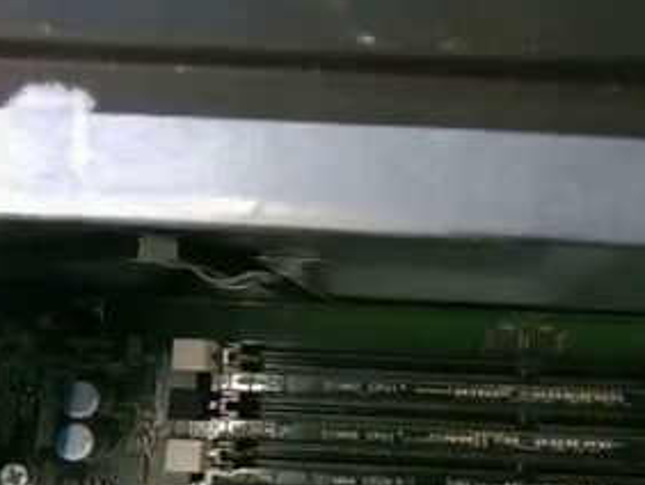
pixel (362, 440) z-depth (metres) = 0.199
pixel (14, 406) range from camera (metres) = 0.214
estimated depth of pixel (486, 321) (metres) = 0.199
